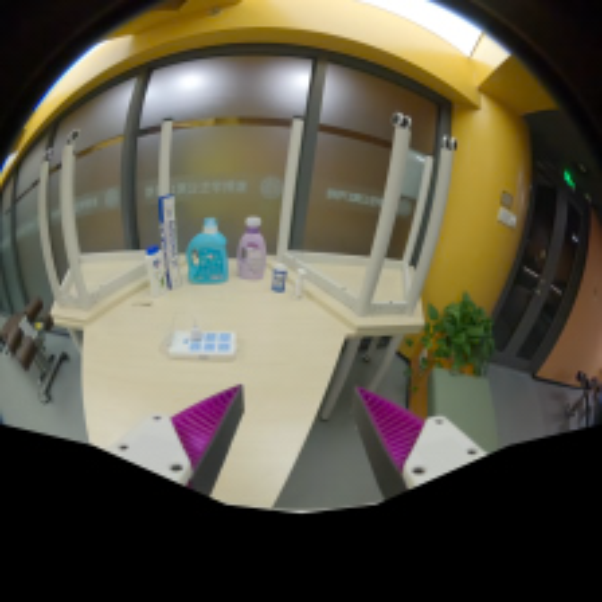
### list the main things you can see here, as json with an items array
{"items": ["light wood table", "blue bottle", "purple bottle", "white bottle with a blue cap", "tall blue and white box", "small blue and white container", "white tray with blue squares", "white metal legs pointing up", "leafy green plant", "frosted windows", "dark door", "gripper fingers"]}

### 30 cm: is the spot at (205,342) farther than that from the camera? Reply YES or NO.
YES.

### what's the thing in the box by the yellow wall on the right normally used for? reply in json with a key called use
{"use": "decorating a room with some greenery"}

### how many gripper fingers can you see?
there are two gripper fingers.

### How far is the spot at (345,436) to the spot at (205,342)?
~104.2 cm.

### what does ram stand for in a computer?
random access memory

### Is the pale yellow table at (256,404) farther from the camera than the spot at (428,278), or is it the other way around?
The spot at (428,278).

